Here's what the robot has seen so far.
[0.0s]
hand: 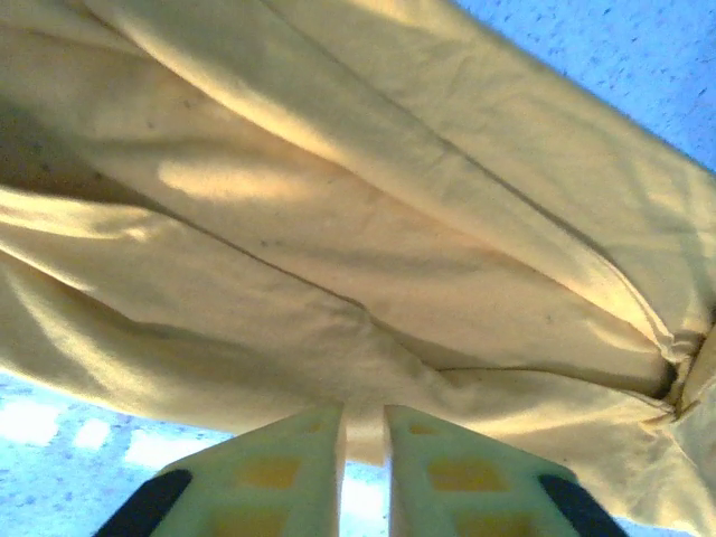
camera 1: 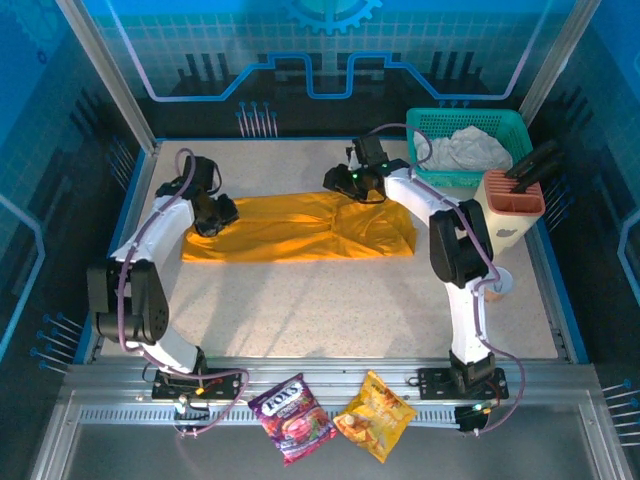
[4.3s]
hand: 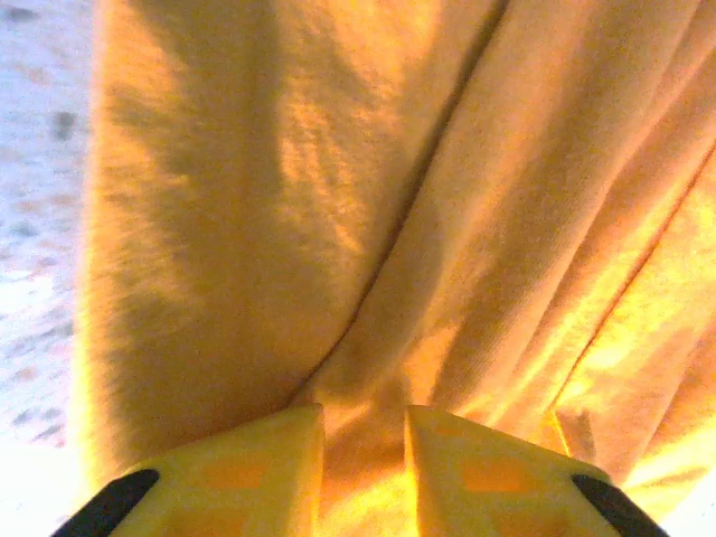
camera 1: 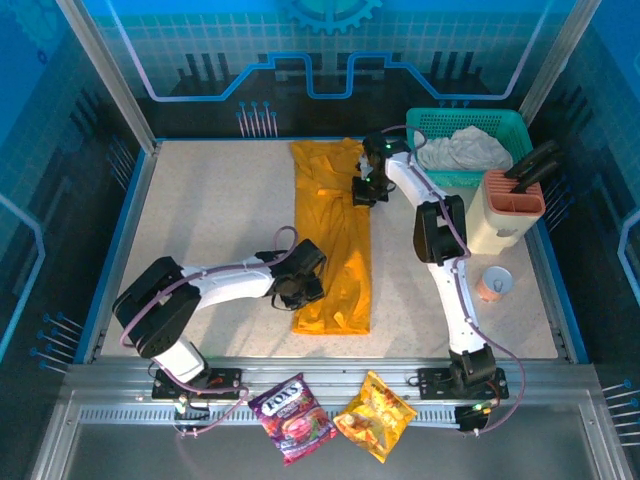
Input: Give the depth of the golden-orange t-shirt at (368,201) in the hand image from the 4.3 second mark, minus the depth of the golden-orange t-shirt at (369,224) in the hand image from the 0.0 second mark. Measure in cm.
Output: -12.1 centimetres
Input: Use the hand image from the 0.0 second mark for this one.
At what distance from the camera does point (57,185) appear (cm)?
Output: 15.8 centimetres
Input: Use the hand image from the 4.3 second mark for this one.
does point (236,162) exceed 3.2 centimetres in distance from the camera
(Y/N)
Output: Y
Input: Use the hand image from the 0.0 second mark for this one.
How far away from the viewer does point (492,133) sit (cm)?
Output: 21.7 centimetres
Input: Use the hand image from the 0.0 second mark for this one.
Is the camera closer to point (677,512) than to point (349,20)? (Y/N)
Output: N
